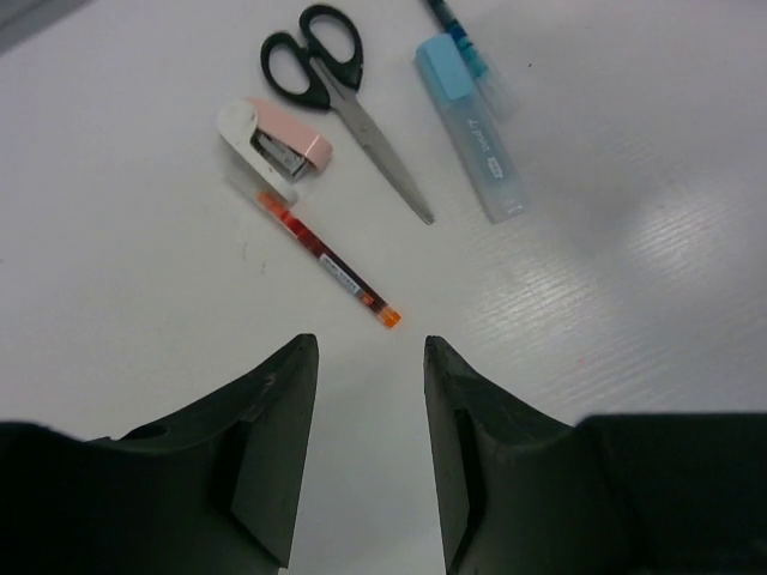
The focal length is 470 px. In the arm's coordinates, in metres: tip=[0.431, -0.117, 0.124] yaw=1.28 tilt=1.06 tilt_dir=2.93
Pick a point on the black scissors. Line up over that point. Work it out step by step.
Black scissors: at (333, 80)
Where the gripper would land: (409, 357)
Gap right in the picture ≈ -0.042 m
Gap up in the picture ≈ 0.168 m
Picture right, in the arm's axes = (cos(yaw), sin(yaw)) = (cos(1.28), sin(1.28)) = (0.287, 0.958)
Picture up, in the arm's axes = (-sin(yaw), cos(yaw)) = (-0.958, 0.287)
Move = gap right × picture right + gap up × picture up = -0.042 × (0.287, 0.958) + 0.168 × (-0.958, 0.287) = (-0.173, 0.008) m
Target = tip + move = (0.431, -0.117) + (-0.173, 0.008) = (0.258, -0.109) m
Length of the move = √((-0.173)² + 0.008²) = 0.173 m
Lined up already (within 0.02 m)? 0.173 ≥ 0.02, so no
